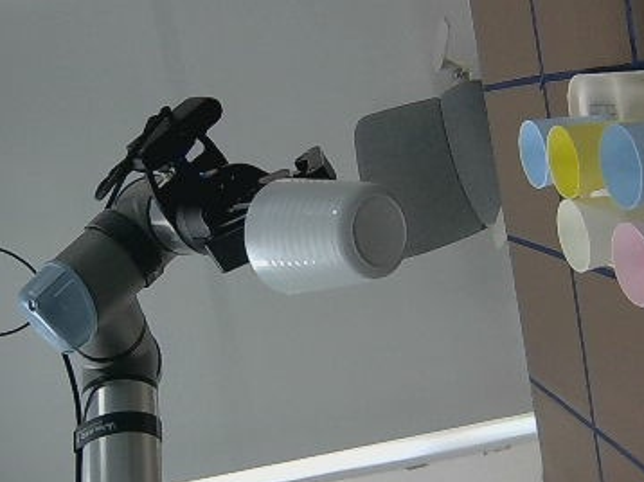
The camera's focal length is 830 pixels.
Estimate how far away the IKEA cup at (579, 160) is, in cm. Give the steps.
Real span ≈ 6.9 cm
Endpoints: (576, 125), (583, 195)
Span in the image = sqrt((583 - 576)^2 + (195 - 125)^2) = 70 px
Depth = focal length * real span / span in the image = 830 * 6.9 / 70 = 81.8 cm
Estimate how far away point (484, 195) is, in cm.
212.1
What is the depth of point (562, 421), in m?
1.263
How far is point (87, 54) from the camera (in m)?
2.371
